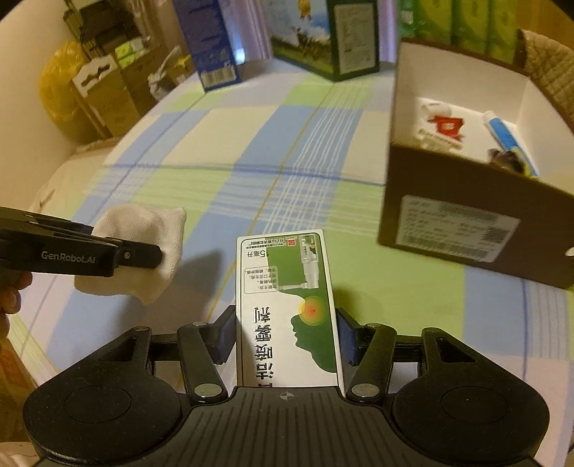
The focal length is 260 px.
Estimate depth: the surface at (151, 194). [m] ~0.358 metres
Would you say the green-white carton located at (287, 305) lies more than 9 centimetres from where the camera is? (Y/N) Y
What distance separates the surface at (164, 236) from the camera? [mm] ~206 millimetres
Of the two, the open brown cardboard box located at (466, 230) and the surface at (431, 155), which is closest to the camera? the surface at (431, 155)
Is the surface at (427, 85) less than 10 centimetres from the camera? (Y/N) N
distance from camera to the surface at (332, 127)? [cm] ~36.8 centimetres
